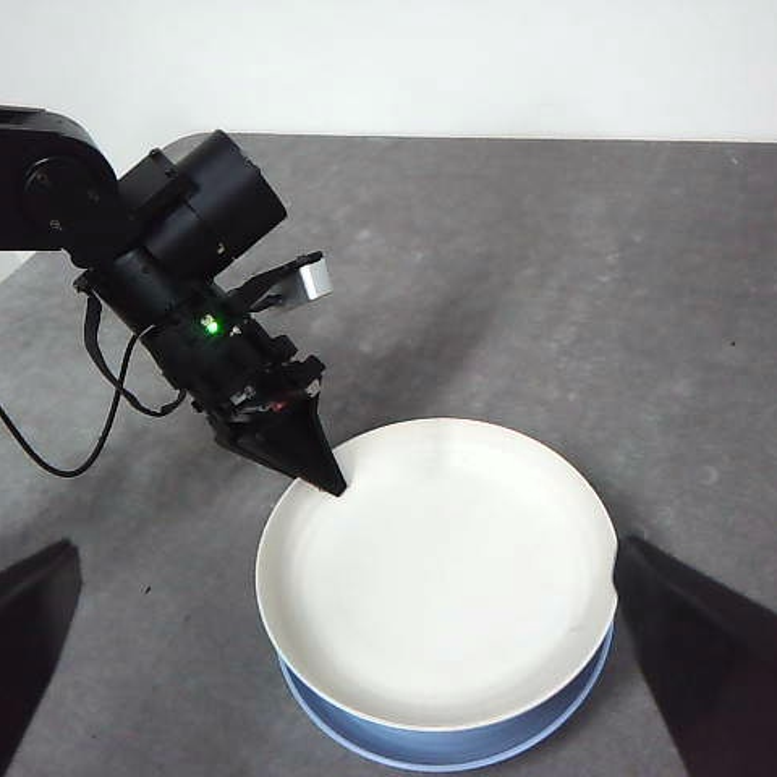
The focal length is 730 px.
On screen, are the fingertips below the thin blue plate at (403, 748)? Nope
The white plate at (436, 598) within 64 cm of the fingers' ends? Yep
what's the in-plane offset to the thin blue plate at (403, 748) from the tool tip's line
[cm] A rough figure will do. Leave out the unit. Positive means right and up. +3, -23
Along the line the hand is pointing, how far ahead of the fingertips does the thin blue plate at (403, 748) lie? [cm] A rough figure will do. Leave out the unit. 18
